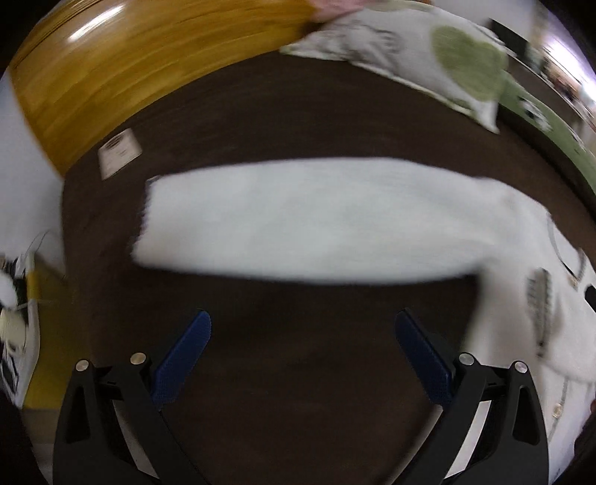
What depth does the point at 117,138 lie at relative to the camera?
12.41 inches

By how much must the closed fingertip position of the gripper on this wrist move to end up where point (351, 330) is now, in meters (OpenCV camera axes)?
(0.041, 0.032, 0.036)

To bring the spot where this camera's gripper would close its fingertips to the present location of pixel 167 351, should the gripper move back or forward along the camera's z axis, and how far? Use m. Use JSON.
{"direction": "back", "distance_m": 0.061}

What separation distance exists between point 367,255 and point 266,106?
0.315 meters

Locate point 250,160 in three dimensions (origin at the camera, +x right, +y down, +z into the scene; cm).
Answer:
(-6.0, -10.7, 26.7)

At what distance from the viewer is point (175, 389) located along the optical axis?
0.214 feet

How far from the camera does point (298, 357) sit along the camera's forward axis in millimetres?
157

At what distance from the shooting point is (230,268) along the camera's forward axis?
0.184m

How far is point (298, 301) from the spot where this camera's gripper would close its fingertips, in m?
0.050

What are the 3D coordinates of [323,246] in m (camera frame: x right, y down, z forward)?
(0.021, 0.000, 0.190)

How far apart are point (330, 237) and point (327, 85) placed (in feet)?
1.233

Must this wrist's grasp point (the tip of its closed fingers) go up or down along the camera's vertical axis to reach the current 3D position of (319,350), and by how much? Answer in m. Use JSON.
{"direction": "down", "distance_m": 0.044}

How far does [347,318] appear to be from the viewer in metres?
0.172

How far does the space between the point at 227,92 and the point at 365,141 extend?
313mm

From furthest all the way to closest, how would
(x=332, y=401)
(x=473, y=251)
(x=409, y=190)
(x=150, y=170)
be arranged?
(x=150, y=170), (x=409, y=190), (x=473, y=251), (x=332, y=401)

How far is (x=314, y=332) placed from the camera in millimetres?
167

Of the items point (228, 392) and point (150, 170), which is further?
point (150, 170)

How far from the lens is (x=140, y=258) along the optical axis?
198mm

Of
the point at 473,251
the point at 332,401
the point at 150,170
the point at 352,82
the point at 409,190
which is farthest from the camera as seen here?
the point at 352,82

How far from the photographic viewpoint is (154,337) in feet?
0.532

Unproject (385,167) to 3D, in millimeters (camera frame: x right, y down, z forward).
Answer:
(98, -88, 233)

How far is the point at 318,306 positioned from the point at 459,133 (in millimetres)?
427

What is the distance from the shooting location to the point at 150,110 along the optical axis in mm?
368

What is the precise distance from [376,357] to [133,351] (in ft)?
0.702

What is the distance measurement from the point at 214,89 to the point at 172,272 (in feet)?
1.397

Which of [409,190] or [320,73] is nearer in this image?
[409,190]
